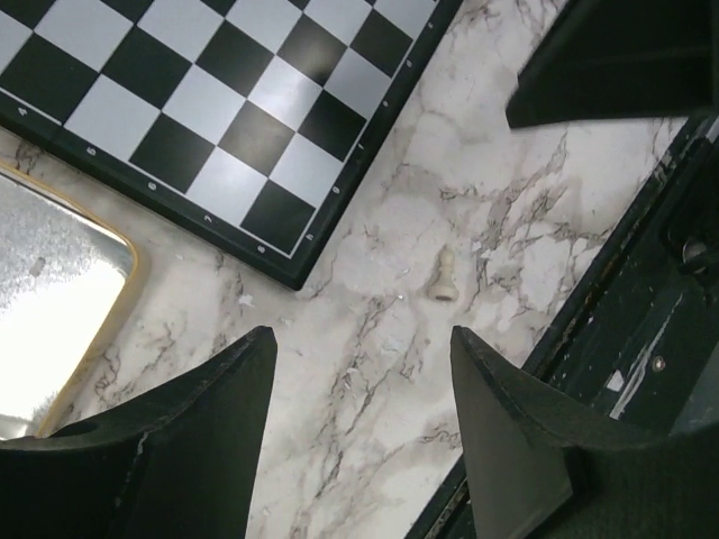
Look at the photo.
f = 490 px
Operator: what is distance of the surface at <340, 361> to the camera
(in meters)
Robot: Estimated at 0.30 meters.
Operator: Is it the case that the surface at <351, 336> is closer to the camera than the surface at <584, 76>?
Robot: nope
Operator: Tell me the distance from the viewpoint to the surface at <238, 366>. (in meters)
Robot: Maybe 0.11 meters.
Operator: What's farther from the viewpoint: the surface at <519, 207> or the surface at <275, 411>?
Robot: Probably the surface at <519, 207>.
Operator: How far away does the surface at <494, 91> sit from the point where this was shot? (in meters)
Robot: Around 0.34 meters.
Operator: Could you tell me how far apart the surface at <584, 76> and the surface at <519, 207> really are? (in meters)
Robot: Best guess: 0.17 meters.
